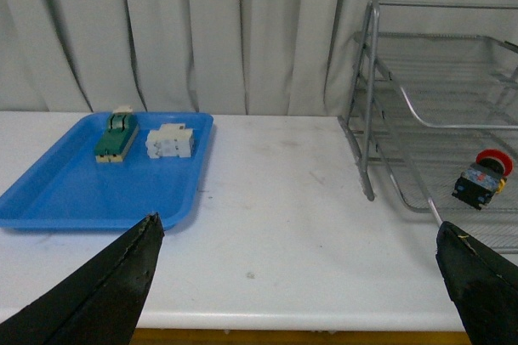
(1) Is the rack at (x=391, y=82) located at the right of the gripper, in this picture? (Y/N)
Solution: Y
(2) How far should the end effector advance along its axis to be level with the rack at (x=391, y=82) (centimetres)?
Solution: It's 33.7 centimeters.
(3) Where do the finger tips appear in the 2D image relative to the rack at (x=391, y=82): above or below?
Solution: In the 2D image, the finger tips are below the rack at (x=391, y=82).
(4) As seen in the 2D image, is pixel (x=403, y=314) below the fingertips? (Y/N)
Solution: Y.
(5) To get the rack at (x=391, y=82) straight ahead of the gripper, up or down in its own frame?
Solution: It's down in the gripper's frame.
